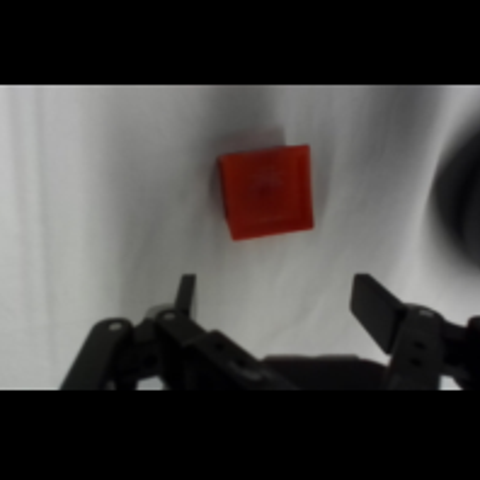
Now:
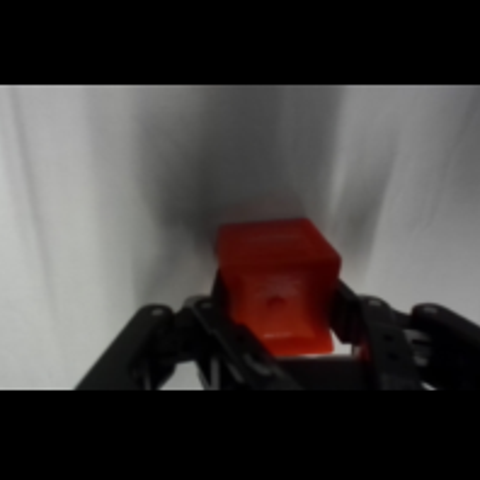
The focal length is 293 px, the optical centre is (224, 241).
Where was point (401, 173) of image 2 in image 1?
[359, 113]
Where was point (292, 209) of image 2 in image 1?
[281, 138]
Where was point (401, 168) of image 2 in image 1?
[359, 109]
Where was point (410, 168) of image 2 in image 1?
[365, 110]
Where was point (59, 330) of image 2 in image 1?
[82, 244]
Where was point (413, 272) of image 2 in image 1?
[371, 196]
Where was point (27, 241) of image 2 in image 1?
[67, 156]
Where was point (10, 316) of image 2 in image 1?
[40, 228]
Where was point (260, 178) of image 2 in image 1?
[258, 111]
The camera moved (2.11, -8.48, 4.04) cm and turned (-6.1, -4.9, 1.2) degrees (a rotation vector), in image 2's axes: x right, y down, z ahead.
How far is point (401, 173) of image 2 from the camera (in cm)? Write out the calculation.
In image 1: (359, 113)
Lens distortion: small
Corrected for the turn = (359, 113) rotated by (6.1, 4.9, -1.2) degrees = (396, 63)
Disparity in y = 63 − 173 = -110 px
Pixels from centre = 63 − 241 = -178 px
Depth = (focal length × move down − pixels from centre × move ahead) ÷ disparity = (293 × (-8.48) − (-178) × 4.04) ÷ (-110) = (-2484.64 − (-719.12)) ÷ (-110) = -1765.52 ÷ (-110) = 16.1 cm
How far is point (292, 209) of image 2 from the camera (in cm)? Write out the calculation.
In image 1: (281, 138)
Lens distortion: small
Corrected for the turn = (281, 138) rotated by (6.1, 4.9, -1.2) degrees = (308, 97)
Disparity in y = 97 − 209 = -112 px
Pixels from centre = 97 − 241 = -144 px
Depth = (focal length × move down − pixels from centre × move ahead) ÷ disparity = (293 × (-8.48) − (-144) × 4.04) ÷ (-112) = (-2484.64 − (-581.76)) ÷ (-112) = -1902.88 ÷ (-112) = 17.0 cm
